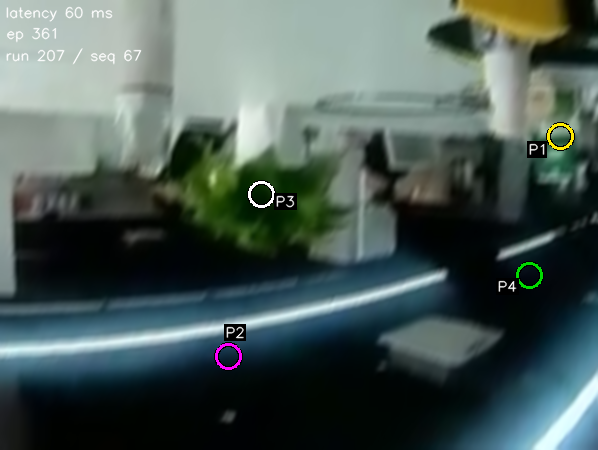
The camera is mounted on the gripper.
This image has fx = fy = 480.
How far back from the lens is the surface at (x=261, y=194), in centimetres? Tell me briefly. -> It's roughly 95 cm from the lens.
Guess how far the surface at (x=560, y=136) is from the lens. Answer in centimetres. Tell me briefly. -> Looks like 74 cm.
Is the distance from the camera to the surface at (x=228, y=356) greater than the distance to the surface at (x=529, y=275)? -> no
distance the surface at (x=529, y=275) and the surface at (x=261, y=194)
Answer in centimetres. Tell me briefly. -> They're about 528 cm apart.
